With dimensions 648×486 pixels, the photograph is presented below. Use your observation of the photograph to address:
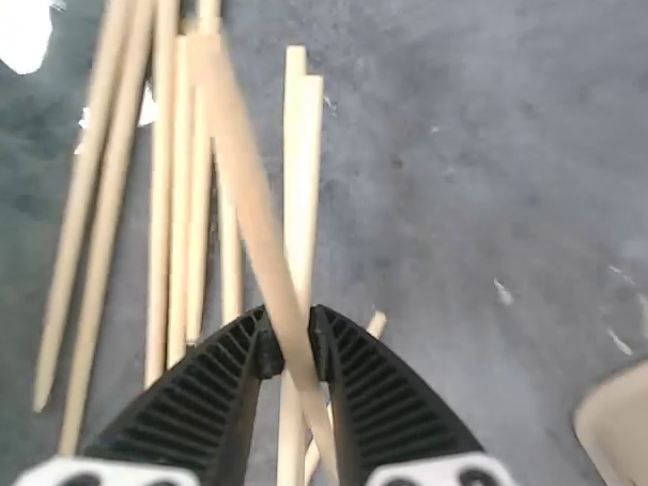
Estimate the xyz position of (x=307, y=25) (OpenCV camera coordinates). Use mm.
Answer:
(-5, -63, 140)

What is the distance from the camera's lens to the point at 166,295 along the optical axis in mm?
169

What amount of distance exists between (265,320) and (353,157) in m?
0.06

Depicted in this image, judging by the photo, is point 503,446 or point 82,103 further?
point 503,446

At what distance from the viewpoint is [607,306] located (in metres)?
0.17

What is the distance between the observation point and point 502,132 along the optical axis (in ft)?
0.49

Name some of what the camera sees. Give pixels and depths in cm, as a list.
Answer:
- loose wooden chopsticks [168,208]: 15.8 cm
- large white paper scrap [18,15]: 13.9 cm
- grey felt-like table mat [483,143]: 15.1 cm

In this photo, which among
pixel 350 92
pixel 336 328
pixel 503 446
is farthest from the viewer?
pixel 503 446

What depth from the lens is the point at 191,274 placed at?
0.16m

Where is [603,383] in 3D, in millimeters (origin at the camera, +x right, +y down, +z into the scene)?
(105, 53, 180)

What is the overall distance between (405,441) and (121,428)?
0.05 meters

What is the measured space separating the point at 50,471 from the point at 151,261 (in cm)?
9.6

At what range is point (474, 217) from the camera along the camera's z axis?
0.522ft

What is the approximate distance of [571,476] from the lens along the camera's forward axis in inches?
7.65

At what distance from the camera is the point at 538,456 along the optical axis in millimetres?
191

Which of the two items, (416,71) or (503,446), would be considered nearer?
(416,71)

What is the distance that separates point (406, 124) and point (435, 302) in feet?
0.21

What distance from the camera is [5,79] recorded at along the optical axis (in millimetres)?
145
